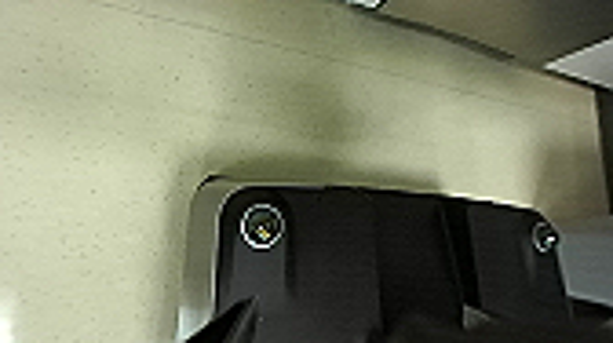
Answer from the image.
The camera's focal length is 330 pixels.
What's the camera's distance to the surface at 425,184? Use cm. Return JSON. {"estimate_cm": 91.2}
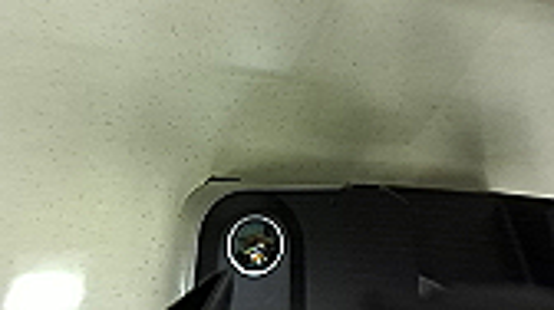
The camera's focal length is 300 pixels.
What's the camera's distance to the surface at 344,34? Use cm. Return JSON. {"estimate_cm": 70.7}
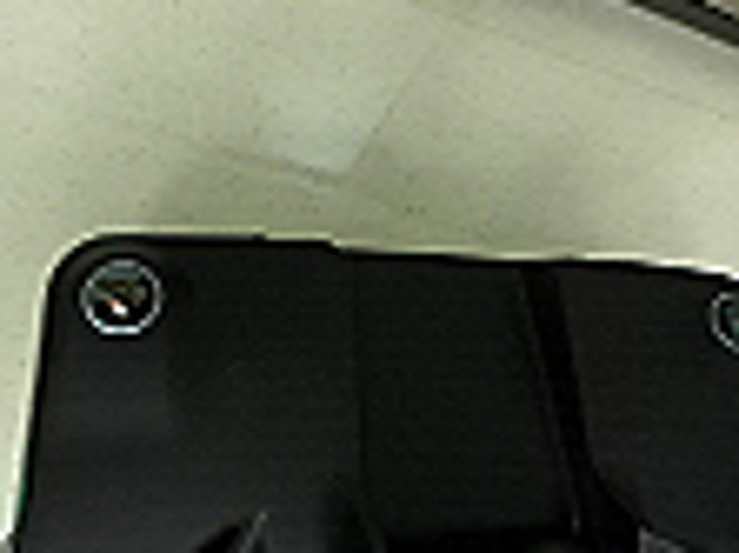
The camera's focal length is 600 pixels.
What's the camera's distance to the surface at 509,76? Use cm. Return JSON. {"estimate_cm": 94.8}
